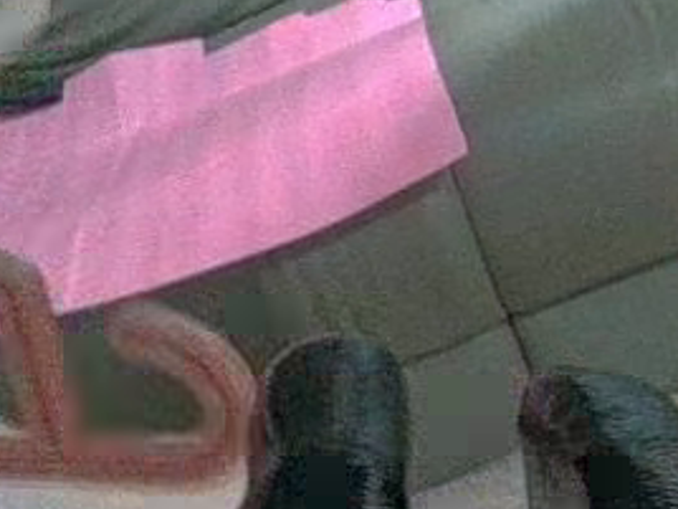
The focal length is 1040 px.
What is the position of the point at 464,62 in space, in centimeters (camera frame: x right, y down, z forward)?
(9.8, -14.8, 79.7)

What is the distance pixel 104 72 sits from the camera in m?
1.07

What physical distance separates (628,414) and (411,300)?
0.72 meters

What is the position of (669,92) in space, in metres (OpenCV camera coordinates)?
(0.242, -0.118, 0.743)

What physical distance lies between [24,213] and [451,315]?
1.229 ft

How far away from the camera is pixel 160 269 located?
2.456 ft

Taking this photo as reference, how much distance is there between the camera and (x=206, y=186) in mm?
815

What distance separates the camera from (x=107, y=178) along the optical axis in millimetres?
890

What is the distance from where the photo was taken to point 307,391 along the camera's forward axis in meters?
0.09

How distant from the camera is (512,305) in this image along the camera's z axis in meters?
0.84

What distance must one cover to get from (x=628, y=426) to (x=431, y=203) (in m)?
0.67

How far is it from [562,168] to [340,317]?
0.21 metres

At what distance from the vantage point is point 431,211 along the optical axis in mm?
749

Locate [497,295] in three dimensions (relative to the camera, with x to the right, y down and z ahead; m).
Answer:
(0.129, 0.034, 0.827)

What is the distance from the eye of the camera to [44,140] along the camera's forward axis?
39.94 inches

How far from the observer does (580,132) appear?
2.495 feet

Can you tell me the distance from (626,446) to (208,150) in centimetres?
79.8
